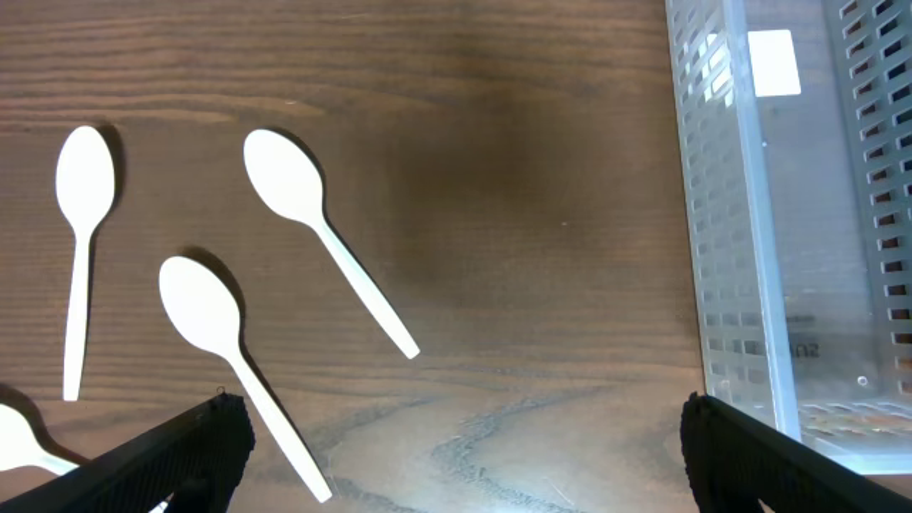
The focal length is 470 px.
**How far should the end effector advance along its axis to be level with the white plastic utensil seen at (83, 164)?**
8.6 in.

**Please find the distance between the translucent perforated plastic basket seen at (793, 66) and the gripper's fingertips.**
13.1 in.

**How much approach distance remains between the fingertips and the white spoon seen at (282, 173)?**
8.5 in.

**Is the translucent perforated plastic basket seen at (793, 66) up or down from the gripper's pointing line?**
Up.

